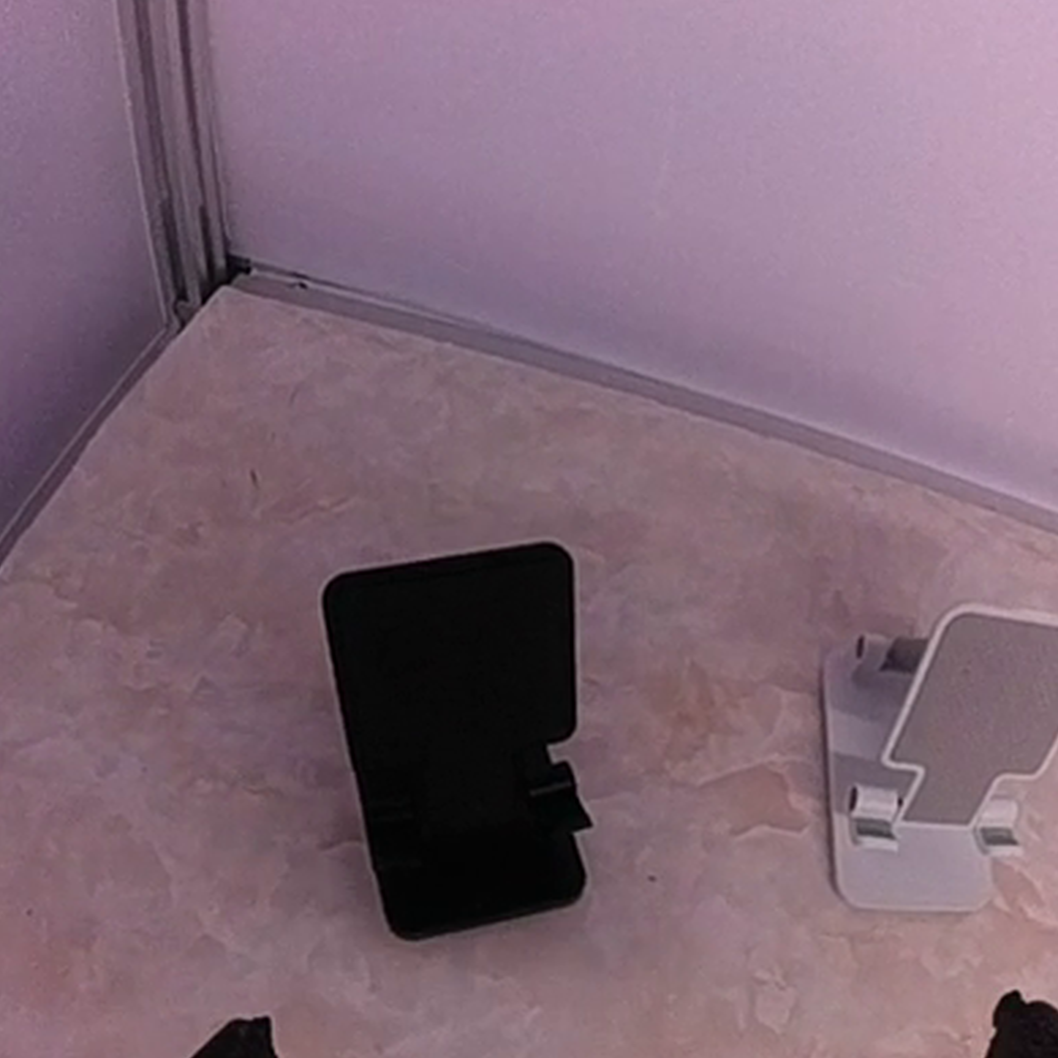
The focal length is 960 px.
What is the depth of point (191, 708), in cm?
33.8
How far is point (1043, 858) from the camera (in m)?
0.360
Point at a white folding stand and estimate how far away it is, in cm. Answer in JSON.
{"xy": [939, 719], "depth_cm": 30.3}
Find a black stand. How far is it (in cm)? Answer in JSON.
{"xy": [450, 648], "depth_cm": 26.0}
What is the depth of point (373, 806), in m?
0.283
